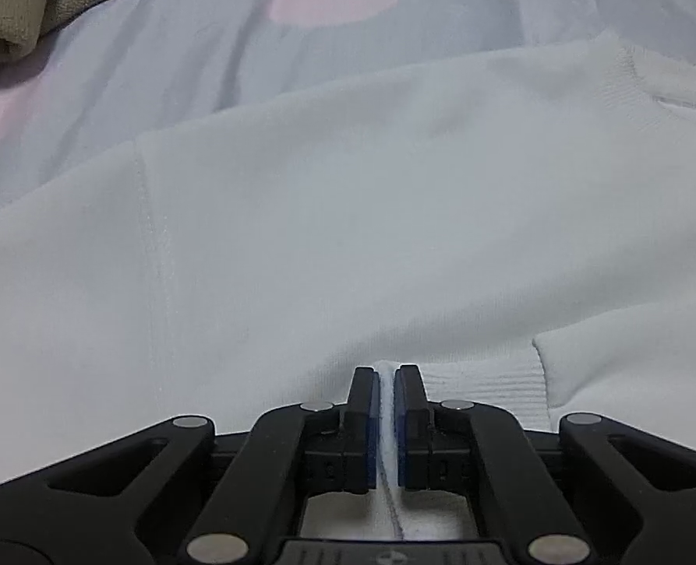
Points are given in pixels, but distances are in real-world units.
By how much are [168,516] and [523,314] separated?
13.5 centimetres

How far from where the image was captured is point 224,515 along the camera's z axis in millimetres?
70

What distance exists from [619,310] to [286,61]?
0.173m

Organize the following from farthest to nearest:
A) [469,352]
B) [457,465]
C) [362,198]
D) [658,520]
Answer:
[362,198] → [469,352] → [457,465] → [658,520]

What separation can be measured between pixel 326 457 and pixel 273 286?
100 mm

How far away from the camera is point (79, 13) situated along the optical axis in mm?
258

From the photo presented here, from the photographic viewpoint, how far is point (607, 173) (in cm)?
20.8

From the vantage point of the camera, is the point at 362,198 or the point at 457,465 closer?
the point at 457,465

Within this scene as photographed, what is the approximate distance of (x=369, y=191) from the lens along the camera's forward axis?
20.7 centimetres

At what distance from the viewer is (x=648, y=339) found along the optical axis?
176mm

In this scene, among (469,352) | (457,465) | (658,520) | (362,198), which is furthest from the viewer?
(362,198)

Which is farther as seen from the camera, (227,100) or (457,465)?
(227,100)

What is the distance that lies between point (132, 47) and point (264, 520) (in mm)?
245

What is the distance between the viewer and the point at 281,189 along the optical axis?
206mm

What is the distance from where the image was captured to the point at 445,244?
0.195m

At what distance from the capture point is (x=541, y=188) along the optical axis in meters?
0.205

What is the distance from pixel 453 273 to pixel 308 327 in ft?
0.166

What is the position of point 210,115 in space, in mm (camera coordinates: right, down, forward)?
(-55, -66, 219)

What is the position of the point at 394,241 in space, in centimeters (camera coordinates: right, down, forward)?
(1.6, -1.4, 19.8)

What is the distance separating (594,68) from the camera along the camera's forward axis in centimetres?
23.1

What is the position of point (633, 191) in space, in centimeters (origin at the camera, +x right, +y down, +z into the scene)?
(11.0, -3.4, 20.2)

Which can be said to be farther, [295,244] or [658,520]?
[295,244]

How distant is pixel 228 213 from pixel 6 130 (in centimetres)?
12.3
